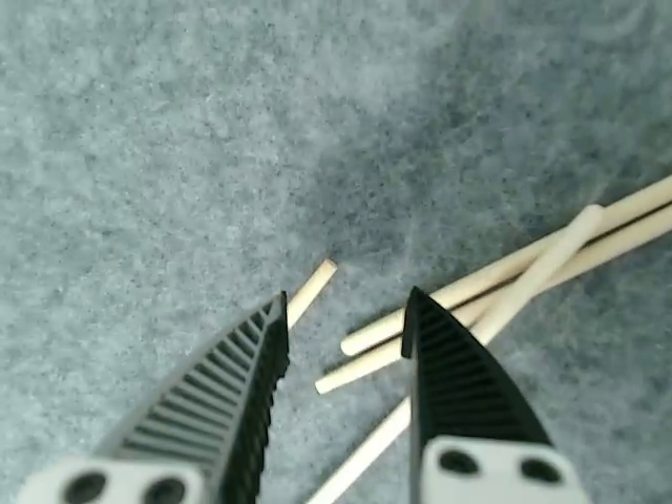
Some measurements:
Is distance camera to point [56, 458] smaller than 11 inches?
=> Yes.
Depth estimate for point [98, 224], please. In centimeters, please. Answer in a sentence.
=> Relative to the camera, point [98, 224] sits at a depth of 16.0 centimeters.
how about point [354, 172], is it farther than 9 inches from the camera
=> No.
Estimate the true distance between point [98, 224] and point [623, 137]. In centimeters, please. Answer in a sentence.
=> Going straight from point [98, 224] to point [623, 137] covers 16.0 centimeters.
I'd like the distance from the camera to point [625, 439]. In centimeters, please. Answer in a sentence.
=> From the lens, point [625, 439] is about 13.8 centimeters away.
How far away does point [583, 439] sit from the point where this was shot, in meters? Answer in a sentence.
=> Point [583, 439] has a depth from the camera of 0.141 meters.
